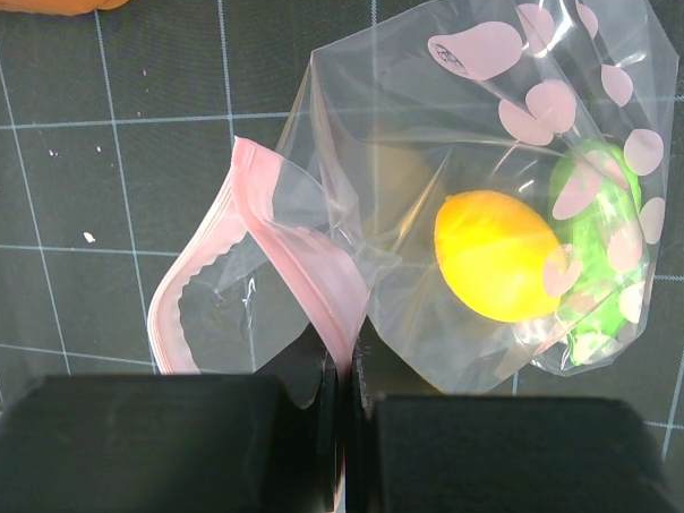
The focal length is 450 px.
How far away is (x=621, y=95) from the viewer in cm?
25.3

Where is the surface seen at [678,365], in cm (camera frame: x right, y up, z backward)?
(22.7, -7.3, -29.1)

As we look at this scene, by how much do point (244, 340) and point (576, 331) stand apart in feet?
0.822

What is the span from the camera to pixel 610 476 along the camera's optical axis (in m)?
0.029

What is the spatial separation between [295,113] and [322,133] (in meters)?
0.025

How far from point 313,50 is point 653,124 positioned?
21.6 cm

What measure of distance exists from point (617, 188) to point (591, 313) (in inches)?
2.97

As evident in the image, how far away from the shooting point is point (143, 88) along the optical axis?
1.112ft

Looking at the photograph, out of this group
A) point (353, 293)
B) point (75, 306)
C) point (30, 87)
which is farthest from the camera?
point (75, 306)

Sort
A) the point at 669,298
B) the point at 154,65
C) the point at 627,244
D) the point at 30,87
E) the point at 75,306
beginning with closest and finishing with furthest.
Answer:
the point at 627,244 → the point at 669,298 → the point at 154,65 → the point at 30,87 → the point at 75,306

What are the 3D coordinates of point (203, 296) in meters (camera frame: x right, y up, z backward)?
(-0.115, -0.033, -0.371)

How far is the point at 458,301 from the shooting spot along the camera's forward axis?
306 millimetres

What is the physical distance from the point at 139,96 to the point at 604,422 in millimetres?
380

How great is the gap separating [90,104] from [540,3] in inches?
13.14

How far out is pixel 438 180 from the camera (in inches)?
11.38

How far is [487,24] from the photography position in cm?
26.4

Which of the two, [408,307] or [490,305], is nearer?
[490,305]

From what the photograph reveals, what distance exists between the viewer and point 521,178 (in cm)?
27.2

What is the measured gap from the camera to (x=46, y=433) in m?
0.031

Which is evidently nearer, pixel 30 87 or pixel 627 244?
pixel 627 244

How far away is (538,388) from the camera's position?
1.054 feet

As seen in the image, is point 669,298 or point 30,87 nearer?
point 669,298

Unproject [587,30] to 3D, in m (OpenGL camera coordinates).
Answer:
(0.140, 0.130, -0.249)
